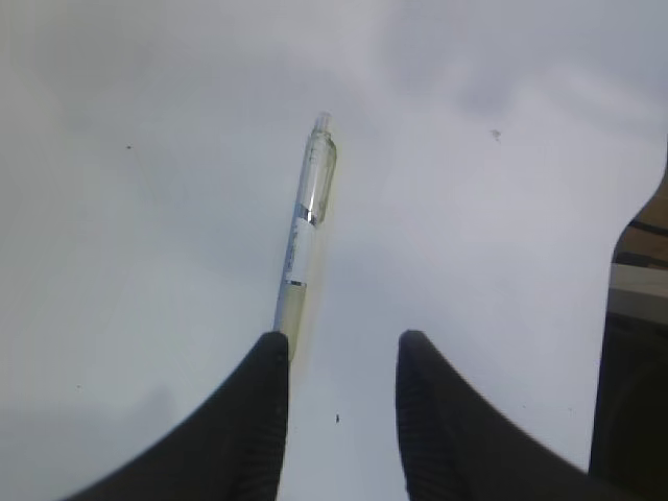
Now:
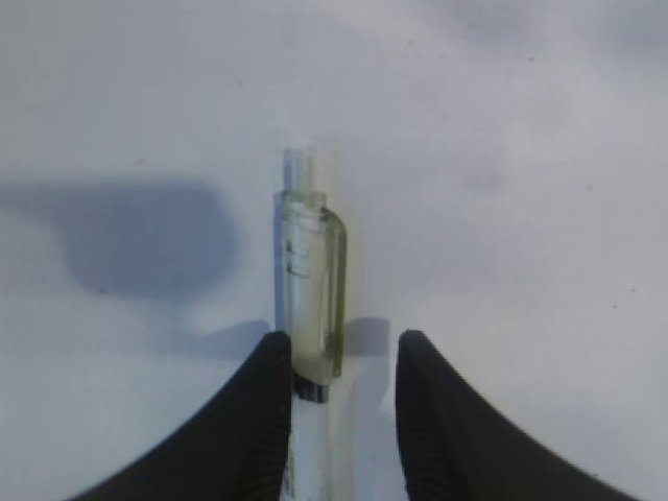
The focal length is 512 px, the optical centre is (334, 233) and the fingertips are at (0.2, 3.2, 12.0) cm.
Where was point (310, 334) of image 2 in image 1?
[315, 189]
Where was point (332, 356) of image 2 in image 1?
[321, 210]
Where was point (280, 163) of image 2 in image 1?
[313, 117]
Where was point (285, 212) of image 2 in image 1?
[313, 137]
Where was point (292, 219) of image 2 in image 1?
[315, 139]
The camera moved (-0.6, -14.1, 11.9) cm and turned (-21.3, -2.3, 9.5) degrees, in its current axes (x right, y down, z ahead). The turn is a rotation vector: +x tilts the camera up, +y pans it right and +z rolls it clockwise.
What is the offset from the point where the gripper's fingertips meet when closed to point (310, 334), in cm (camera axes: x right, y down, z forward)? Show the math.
In image 1: (315, 189)
Lens distortion: small
Corrected for the turn = (315, 189) rotated by (21.3, 2.3, -9.5) degrees = (310, -15)
Parallax in y = -15 − 334 = -349 px
Pixels from centre = -15 − 233 = -248 px
Depth = (focal length × move down − pixels from centre × move ahead) / parallax = (512 × (-14.1) − (-248) × 11.9) / (-349) = (-7219.2 − (-2951.2)) / (-349) = -4268 / (-349) = 12.2 cm
Right of the camera = (x − centre x) × depth / focal length = (310 − 334) × 12.2 / 512 = -0.6 cm
Down from the camera = (y − centre y) × depth / focal length = (334 − 233) × 12.2 / 512 = 2.4 cm
Offset = (right, down, depth) − fingertips = (-0.6, 2.4, 12.2) − (0.2, 3.2, 12.0) = (-0.8, -0.8, 0.2) cm
Is that point where the fingertips would close? yes
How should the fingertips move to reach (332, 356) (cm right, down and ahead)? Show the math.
In image 1: (321, 210)
Lens distortion: small
Corrected for the turn = (321, 210) rotated by (21.3, 2.3, -9.5) degrees = (321, 8)
Parallax in y = 8 − 356 = -348 px
Pixels from centre = 8 − 233 = -225 px
Depth = (focal length × move down − pixels from centre × move ahead) / parallax = (512 × (-14.1) − (-225) × 11.9) / (-348) = (-7219.2 − (-2677.5)) / (-348) = -4541.7 / (-348) = 13.1 cm
Right of the camera = (x − centre x) × depth / focal length = (332 − 334) × 13.1 / 512 = -0.1 cm
Down from the camera = (y − centre y) × depth / focal length = (356 − 233) × 13.1 / 512 = 3.1 cm
Offset = (right, down, depth) − fingertips = (-0.1, 3.1, 13.1) − (0.2, 3.2, 12.0) = (-0.3, -0.1, 1.1) cm
Is that point where the fingertips would close? maybe
